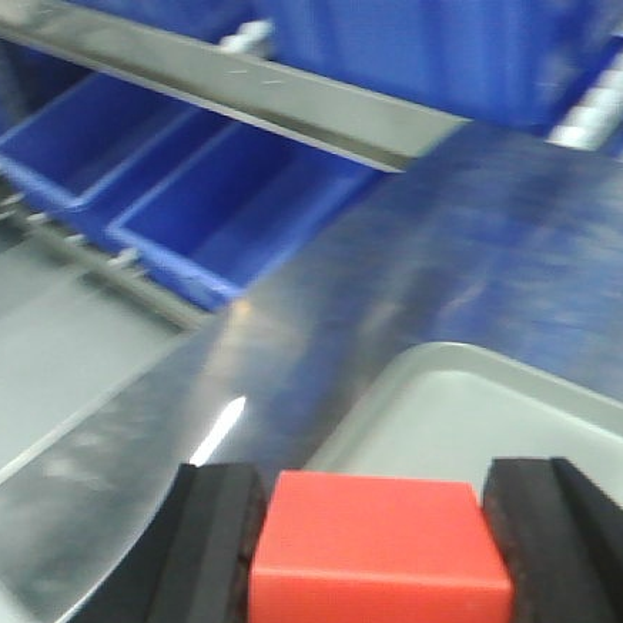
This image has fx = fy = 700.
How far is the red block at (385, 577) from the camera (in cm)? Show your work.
Physical size ≈ 3.3 cm
Edges: (250, 577), (508, 577)
Apparent size = 508 − 250 = 258 px
Depth = focal length × physical size ÷ apparent size = 700 × 3.3 ÷ 258 = 9.0 cm
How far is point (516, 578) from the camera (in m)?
0.090
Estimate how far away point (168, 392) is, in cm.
43.3
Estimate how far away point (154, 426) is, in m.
0.414
